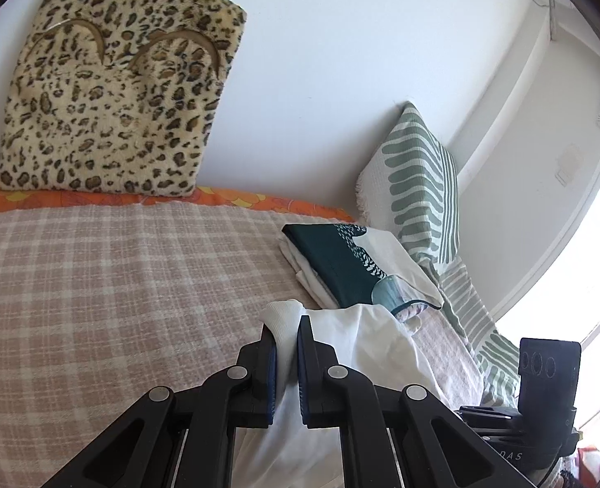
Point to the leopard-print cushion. column 119, row 90
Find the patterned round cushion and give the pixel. I can't tell, because I don't see any patterned round cushion.
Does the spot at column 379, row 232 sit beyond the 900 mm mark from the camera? No
